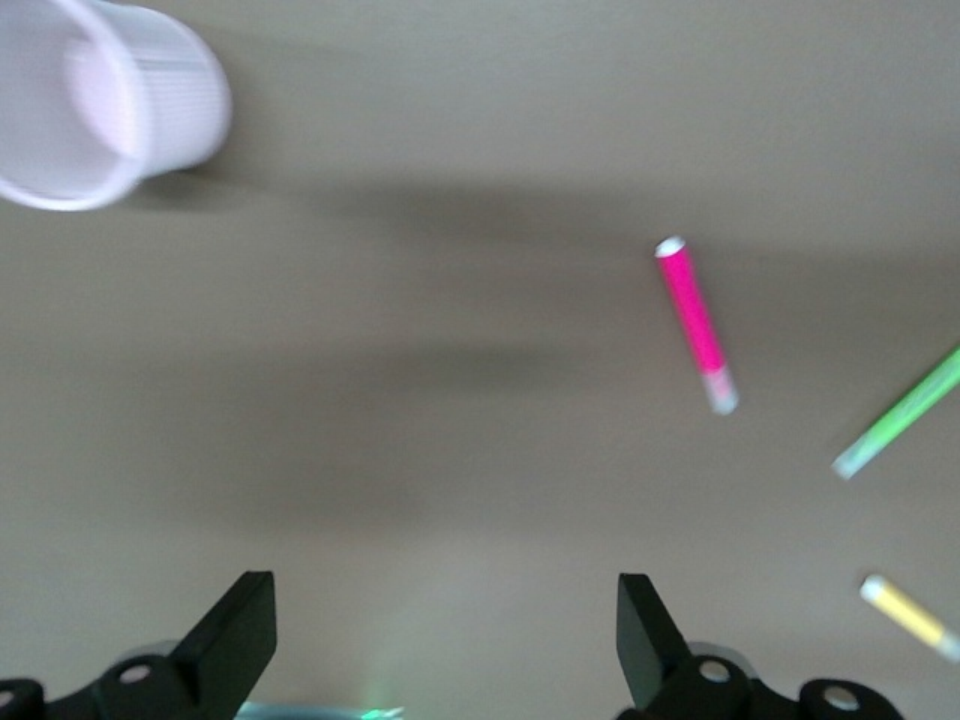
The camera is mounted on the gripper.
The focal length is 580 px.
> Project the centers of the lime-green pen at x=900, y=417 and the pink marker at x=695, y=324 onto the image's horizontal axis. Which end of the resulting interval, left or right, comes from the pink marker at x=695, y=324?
left
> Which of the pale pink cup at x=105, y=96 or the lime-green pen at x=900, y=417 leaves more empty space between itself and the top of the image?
the lime-green pen
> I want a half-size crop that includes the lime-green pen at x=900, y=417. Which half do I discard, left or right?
left
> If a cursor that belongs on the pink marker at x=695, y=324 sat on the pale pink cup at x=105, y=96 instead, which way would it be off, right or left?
left
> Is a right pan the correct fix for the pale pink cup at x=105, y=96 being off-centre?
no
